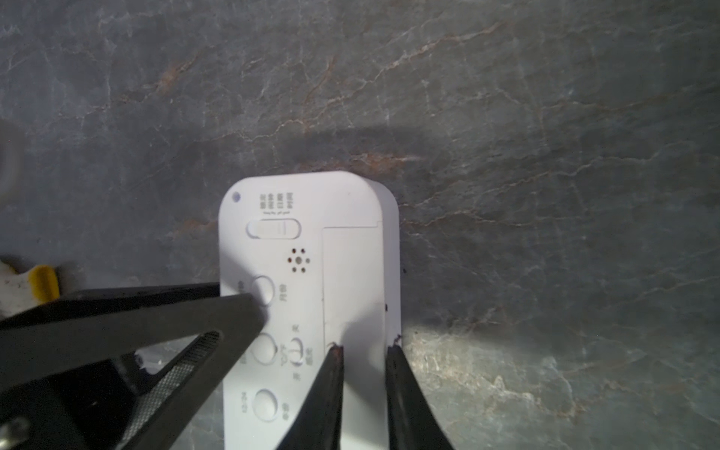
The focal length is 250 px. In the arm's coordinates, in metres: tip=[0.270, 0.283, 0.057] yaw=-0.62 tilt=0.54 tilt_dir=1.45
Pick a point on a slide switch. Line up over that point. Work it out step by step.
Slide switch: at (274, 229)
Going straight down, the gripper lands at: (363, 362)
Gap right in the picture ≈ -0.037 m
Gap up in the picture ≈ 0.046 m
Picture right, in the arm's axes = (cos(yaw), sin(yaw)) = (cos(-0.62), sin(-0.62)) = (0.814, -0.581)
Picture up, in the arm's axes = (-sin(yaw), cos(yaw)) = (0.581, 0.814)
Move = gap right * picture right + gap up * picture up = -0.037 * (0.814, -0.581) + 0.046 * (0.581, 0.814) = (-0.003, 0.059) m
New position = tip + move = (0.270, 0.283) + (-0.003, 0.059) = (0.267, 0.342) m
Distance to move = sqrt((-0.003)^2 + 0.059^2) = 0.059 m
Lined up before the move (within 0.02 m)? 0.059 >= 0.02, so no
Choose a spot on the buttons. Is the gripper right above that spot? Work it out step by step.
Buttons: at (263, 290)
Going straight down, the gripper lands at: (363, 362)
Gap right in the picture ≈ -0.042 m
Gap up in the picture ≈ 0.023 m
Picture right, in the arm's axes = (cos(yaw), sin(yaw)) = (cos(-0.62), sin(-0.62)) = (0.814, -0.581)
Picture up, in the arm's axes = (-sin(yaw), cos(yaw)) = (0.581, 0.814)
Move = gap right * picture right + gap up * picture up = -0.042 * (0.814, -0.581) + 0.023 * (0.581, 0.814) = (-0.021, 0.043) m
New position = tip + move = (0.270, 0.283) + (-0.021, 0.043) = (0.249, 0.326) m
Distance to move = sqrt((-0.021)^2 + 0.043^2) = 0.048 m
Lined up (within 0.02 m)? 0.048 >= 0.02, so no
